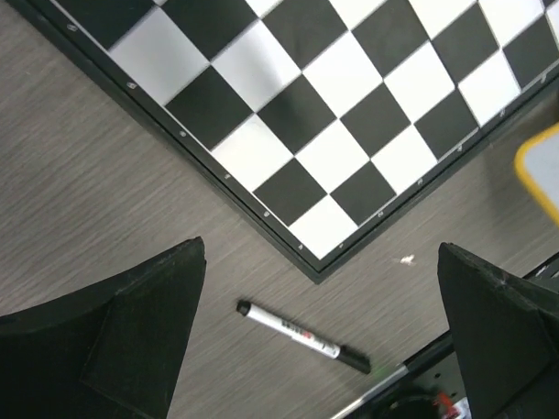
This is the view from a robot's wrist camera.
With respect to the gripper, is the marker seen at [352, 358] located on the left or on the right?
right
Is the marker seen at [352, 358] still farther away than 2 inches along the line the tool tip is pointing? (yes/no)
no
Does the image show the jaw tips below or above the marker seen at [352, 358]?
above
